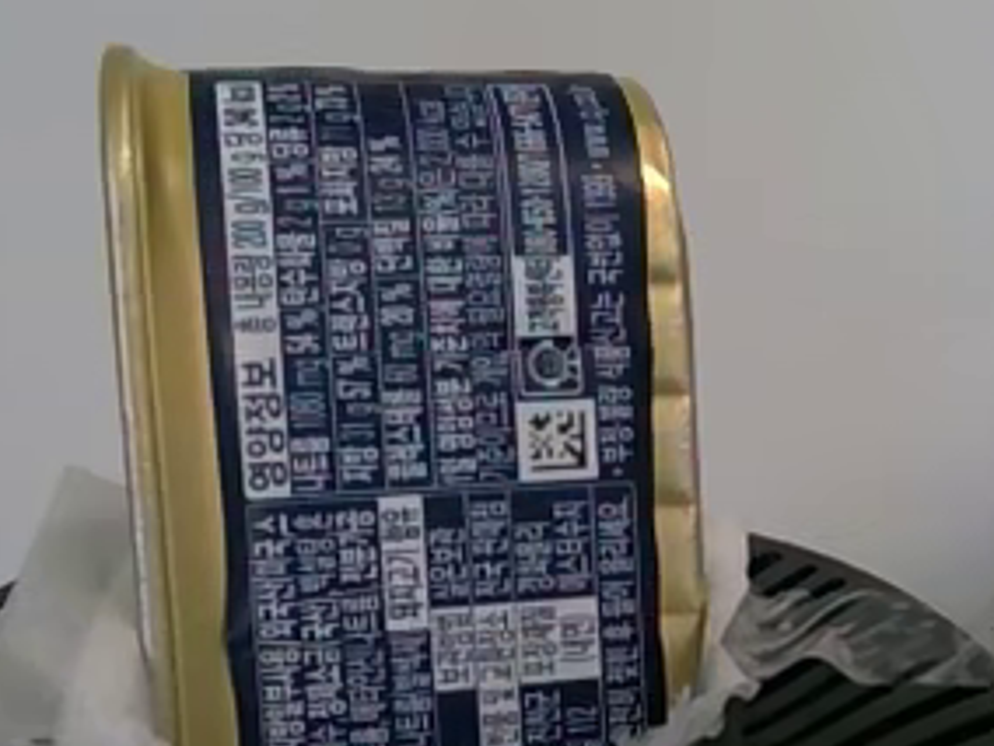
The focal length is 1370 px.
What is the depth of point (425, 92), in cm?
10.4
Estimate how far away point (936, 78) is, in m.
0.50
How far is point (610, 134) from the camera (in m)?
0.11
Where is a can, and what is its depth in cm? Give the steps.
Pixel: (442, 436)
Opposite edges: (142, 580), (710, 524)
Apparent span = sqrt((710 - 142)^2 + (580 - 524)^2) = 571 px
Actual span: about 4.4 cm
Depth = focal length * actual span / apparent span = 1370 * 4.4 / 571 = 10.6 cm
